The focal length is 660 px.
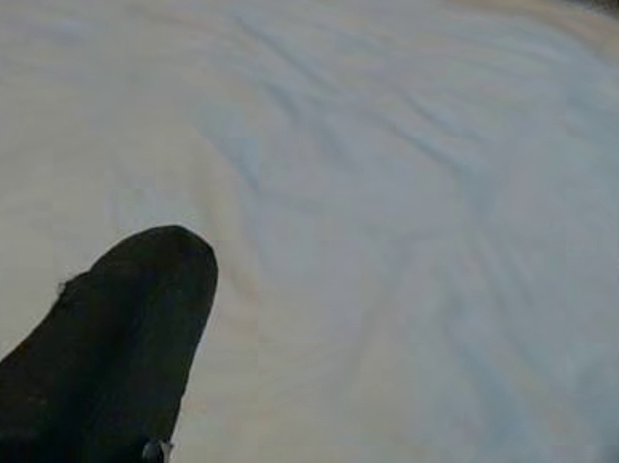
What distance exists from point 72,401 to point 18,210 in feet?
1.08

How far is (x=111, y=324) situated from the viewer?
7.3 centimetres

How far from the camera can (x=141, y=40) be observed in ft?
1.52

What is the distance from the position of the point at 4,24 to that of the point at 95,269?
0.50 m

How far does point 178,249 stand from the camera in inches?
3.77

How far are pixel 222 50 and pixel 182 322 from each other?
374 millimetres

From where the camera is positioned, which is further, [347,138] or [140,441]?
[347,138]

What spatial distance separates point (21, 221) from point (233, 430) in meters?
0.17

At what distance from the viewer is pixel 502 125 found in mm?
347

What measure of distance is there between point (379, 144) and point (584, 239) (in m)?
0.12

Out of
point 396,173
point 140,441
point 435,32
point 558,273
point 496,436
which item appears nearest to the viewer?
point 140,441

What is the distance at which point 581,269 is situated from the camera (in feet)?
0.93

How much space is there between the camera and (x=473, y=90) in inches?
14.59

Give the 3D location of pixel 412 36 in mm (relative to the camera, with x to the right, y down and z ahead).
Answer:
(67, -127, 416)

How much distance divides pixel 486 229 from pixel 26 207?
24.3 cm

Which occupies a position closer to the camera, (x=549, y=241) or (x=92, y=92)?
(x=549, y=241)

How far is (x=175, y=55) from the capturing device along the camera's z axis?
1.459ft

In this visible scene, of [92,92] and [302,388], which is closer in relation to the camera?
[302,388]

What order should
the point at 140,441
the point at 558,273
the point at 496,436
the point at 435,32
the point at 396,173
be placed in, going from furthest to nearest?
the point at 435,32 → the point at 396,173 → the point at 558,273 → the point at 496,436 → the point at 140,441

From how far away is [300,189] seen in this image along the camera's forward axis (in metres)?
0.34

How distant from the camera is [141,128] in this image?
1.297 ft

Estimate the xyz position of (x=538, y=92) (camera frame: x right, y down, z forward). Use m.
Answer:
(0.130, -0.079, 0.360)

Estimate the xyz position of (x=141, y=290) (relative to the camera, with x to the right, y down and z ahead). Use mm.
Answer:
(-20, 7, 81)
